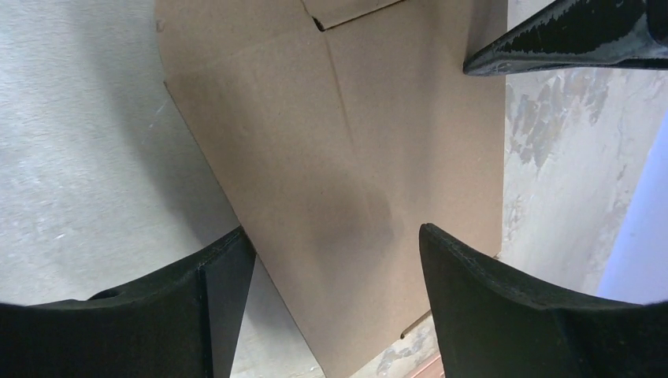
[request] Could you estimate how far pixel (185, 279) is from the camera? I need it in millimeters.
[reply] around 85 mm
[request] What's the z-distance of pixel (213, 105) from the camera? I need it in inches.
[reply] around 4.5 in
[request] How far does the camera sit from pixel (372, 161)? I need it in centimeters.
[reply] around 15.1 cm
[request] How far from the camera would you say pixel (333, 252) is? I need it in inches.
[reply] around 6.2 in
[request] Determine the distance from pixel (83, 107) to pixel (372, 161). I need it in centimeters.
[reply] around 11.3 cm
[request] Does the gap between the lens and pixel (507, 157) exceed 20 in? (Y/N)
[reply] N
